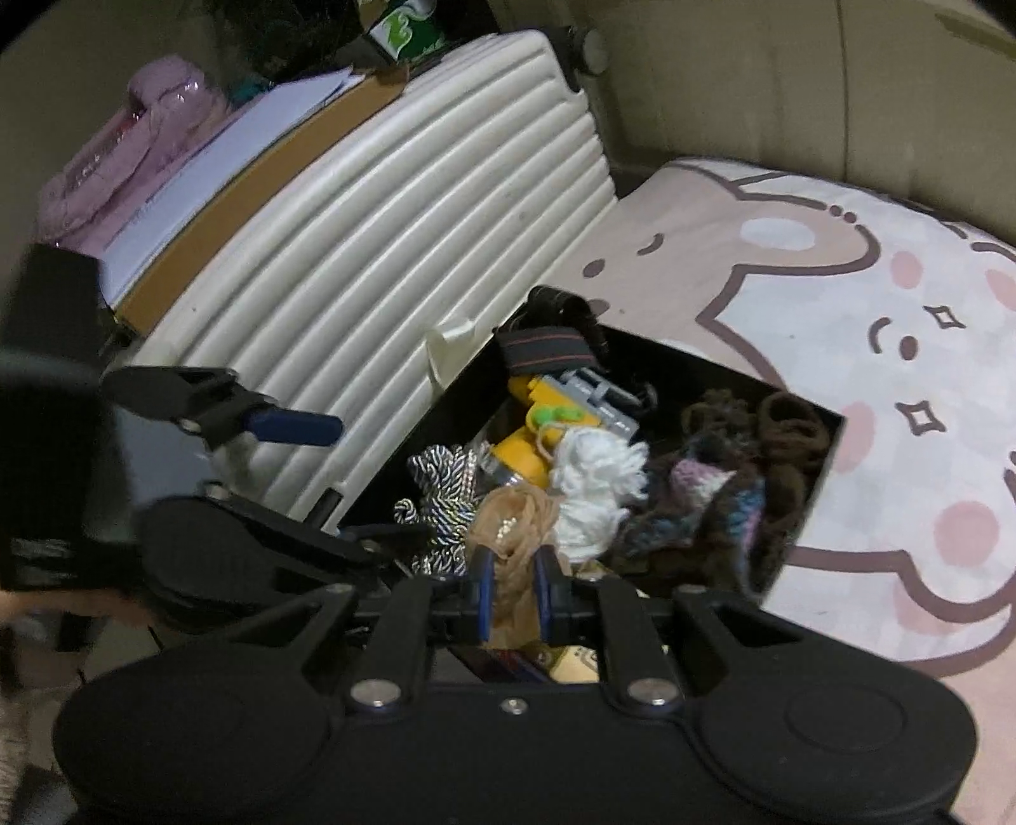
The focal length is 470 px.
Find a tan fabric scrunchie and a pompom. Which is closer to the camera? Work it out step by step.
Tan fabric scrunchie: at (512, 540), depth ~ 13.9 cm
Pompom: at (597, 483), depth ~ 20.1 cm
Compare the depths: 13.9 < 20.1
Closer: tan fabric scrunchie
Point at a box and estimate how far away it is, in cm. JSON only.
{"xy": [807, 508], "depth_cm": 16.3}
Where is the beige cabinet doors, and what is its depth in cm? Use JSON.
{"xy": [731, 77], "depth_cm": 29.7}
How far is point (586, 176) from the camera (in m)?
0.38
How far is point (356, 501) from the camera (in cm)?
24.8
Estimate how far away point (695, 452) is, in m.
0.19
